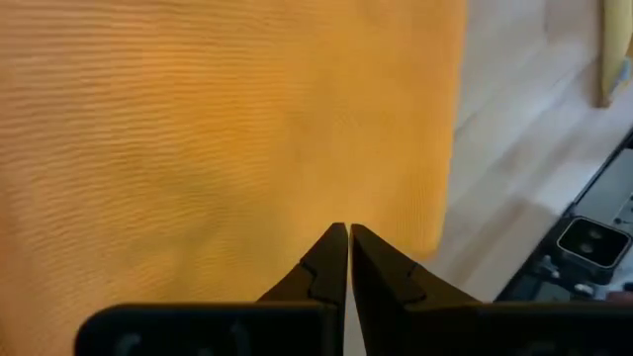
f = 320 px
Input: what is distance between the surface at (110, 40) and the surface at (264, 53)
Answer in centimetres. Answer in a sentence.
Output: The segment joining the surface at (110, 40) and the surface at (264, 53) has a length of 4.4 cm.
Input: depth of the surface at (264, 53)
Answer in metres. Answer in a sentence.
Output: From the viewpoint of this photo, the surface at (264, 53) is 0.107 m away.
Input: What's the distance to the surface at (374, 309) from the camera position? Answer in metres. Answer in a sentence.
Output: Looking through the camera, the surface at (374, 309) is about 0.073 m away.
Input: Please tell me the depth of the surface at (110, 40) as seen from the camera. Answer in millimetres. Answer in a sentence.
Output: The surface at (110, 40) is at a depth of 84 mm.
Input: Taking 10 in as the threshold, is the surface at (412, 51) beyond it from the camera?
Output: No.
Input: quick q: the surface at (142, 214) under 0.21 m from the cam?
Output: Yes.
